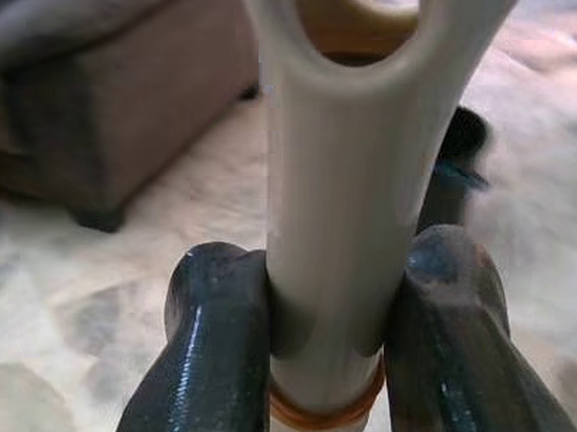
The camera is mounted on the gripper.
**Does the broom handle located at 374,115 lie beyond 5 inches of the camera? True or false?**
False.

**need distance the broom handle located at 374,115 to the spot at 47,385
Answer in inches.**
44.8 inches.

**Please determine whether the spot at 458,61 is closer to the camera than the spot at 61,402. True or false?**
True.

**Depth estimate for the spot at 44,398, please. Answer in inches.**
40.7 inches.

**distance from camera to the spot at 309,111 (inches)?**
2.5 inches.

